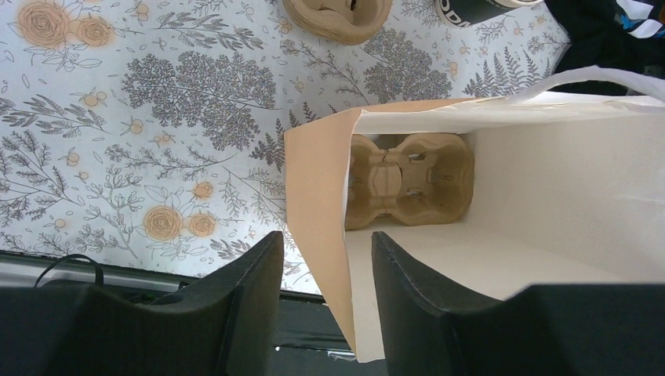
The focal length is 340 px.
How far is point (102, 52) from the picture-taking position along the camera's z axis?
1.099 ft

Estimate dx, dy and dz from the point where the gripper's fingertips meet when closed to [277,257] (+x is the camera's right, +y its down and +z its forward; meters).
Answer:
(-0.020, 0.007, -0.018)

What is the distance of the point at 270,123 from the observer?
0.385m

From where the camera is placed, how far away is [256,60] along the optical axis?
37.3 centimetres

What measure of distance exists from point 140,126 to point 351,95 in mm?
235

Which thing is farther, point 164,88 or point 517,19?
point 517,19

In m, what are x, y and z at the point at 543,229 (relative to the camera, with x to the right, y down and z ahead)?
(0.192, 0.035, 0.308)

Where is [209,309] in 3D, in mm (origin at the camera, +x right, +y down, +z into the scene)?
(-23, 22, 63)

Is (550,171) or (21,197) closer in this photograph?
(550,171)

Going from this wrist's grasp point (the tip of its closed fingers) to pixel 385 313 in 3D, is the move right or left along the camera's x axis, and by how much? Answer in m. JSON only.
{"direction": "right", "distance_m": 0.020}

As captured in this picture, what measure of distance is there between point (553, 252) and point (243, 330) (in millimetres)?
304

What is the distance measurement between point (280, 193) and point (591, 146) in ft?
0.989

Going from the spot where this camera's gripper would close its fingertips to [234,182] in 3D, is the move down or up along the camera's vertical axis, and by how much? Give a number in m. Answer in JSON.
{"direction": "up", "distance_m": 0.030}

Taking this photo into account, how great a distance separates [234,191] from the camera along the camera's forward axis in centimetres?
38.3

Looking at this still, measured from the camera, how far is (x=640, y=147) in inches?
9.28

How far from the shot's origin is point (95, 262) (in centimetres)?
35.1

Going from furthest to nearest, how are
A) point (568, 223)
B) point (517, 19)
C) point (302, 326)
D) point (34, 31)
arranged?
1. point (517, 19)
2. point (302, 326)
3. point (34, 31)
4. point (568, 223)

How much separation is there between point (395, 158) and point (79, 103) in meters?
0.333

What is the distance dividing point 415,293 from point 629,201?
0.817ft

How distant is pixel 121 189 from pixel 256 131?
0.506 ft

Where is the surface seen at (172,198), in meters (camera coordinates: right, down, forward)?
(-0.177, 0.008, 0.368)

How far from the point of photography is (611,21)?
1.442 ft

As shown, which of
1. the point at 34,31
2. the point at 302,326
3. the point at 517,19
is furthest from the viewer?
the point at 517,19

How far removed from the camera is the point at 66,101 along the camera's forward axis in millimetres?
332

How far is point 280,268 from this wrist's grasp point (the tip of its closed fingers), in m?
0.026

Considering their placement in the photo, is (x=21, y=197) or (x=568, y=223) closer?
(x=568, y=223)

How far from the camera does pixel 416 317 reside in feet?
0.244
